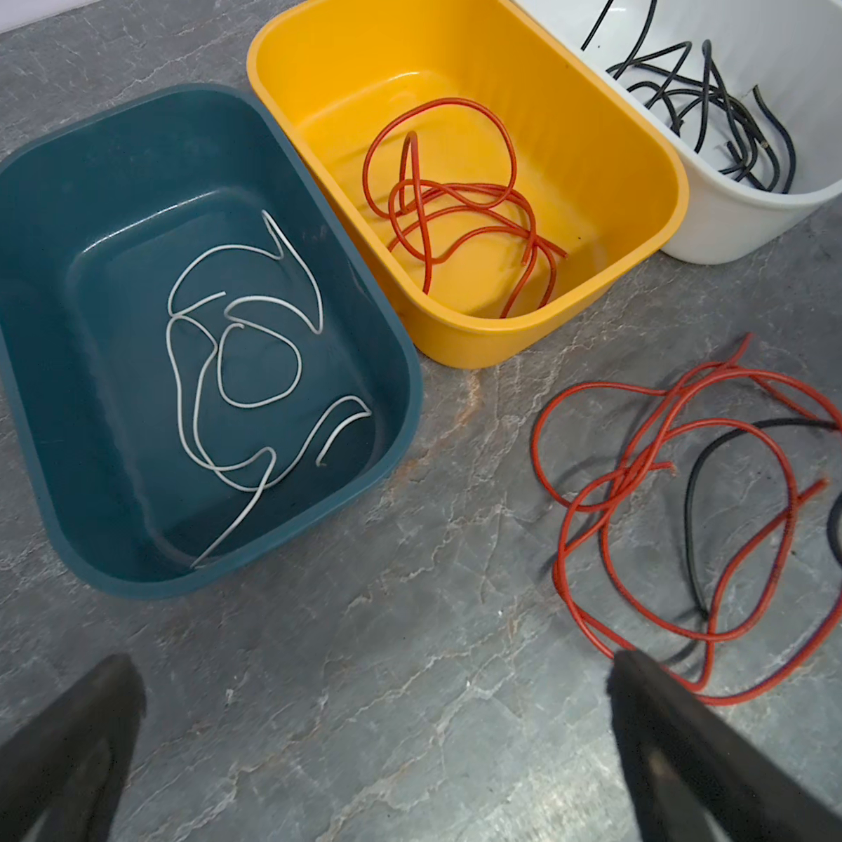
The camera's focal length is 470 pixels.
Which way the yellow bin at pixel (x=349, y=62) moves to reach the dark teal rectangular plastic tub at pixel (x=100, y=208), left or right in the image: left.
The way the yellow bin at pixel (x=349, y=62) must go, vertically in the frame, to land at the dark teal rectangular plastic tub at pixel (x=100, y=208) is down.
